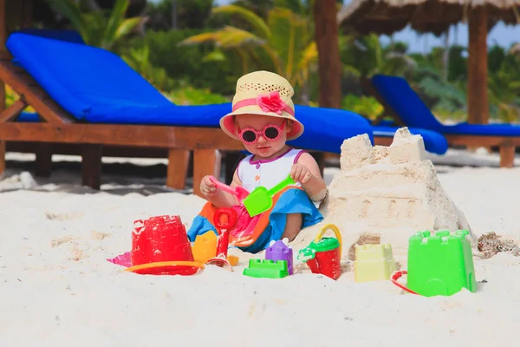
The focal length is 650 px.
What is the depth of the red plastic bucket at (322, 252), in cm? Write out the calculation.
Endpoints: (332, 223), (332, 279)
Actual size ≈ 18.5 cm
Apparent size = 279 − 223 = 56 px
Distance from the camera = focal length × actual size ÷ apparent size = 650 × 18.5 ÷ 56 = 214.7 cm
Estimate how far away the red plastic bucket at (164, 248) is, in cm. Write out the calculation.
Endpoints: (132, 266), (198, 266)
Actual size ≈ 22.6 cm
Apparent size = 198 − 132 = 66 px
Distance from the camera = focal length × actual size ÷ apparent size = 650 × 22.6 ÷ 66 = 222.6 cm
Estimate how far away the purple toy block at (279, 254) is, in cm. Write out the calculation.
Endpoints: (271, 241), (291, 274)
Actual size ≈ 12.9 cm
Apparent size = √((291 − 271)² + (274 − 241)²) = 39 px
Distance from the camera = focal length × actual size ÷ apparent size = 650 × 12.9 ÷ 39 = 215.0 cm
